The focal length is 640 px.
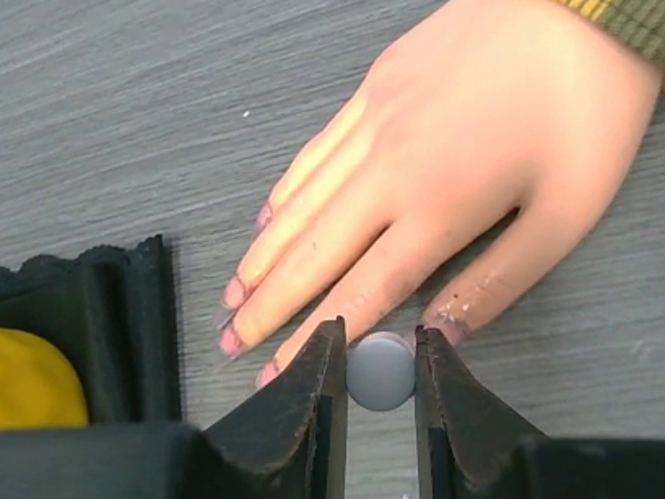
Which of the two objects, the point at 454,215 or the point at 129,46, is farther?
the point at 129,46

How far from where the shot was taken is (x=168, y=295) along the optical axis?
245 millimetres

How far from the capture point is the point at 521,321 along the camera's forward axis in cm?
18.9

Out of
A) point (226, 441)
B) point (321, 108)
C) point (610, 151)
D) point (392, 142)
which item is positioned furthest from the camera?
point (321, 108)

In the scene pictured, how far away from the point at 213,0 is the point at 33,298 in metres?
0.139

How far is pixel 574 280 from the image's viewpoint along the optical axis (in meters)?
0.184

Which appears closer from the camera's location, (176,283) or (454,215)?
(454,215)

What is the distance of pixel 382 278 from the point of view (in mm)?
185

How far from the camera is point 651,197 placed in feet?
0.585

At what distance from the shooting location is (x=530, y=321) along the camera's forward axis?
0.617ft

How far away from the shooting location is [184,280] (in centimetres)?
24.8

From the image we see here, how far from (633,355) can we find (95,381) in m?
0.184

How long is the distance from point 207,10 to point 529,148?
0.524 feet

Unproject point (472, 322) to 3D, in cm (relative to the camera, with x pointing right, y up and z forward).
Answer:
(4.1, -2.1, 18.2)

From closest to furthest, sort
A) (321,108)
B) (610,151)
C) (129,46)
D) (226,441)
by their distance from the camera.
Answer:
(226,441)
(610,151)
(321,108)
(129,46)

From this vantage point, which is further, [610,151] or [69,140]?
[69,140]

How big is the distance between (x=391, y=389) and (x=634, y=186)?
106 mm

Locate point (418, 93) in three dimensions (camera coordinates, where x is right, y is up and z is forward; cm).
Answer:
(2.5, 4.5, 18.3)

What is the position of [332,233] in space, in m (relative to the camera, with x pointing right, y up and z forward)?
(0.000, 0.005, 0.195)

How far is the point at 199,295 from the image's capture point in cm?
24.4

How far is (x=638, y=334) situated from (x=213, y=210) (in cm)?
15.6

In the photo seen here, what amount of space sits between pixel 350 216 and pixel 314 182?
0.022m

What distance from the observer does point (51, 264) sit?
0.275m
